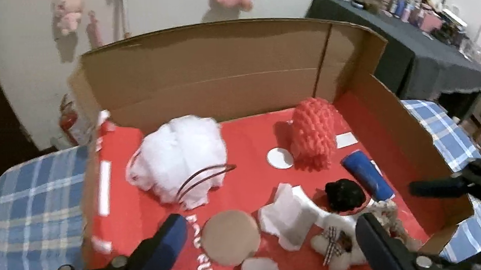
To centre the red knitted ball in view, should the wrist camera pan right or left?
right

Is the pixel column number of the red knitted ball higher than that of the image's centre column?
yes

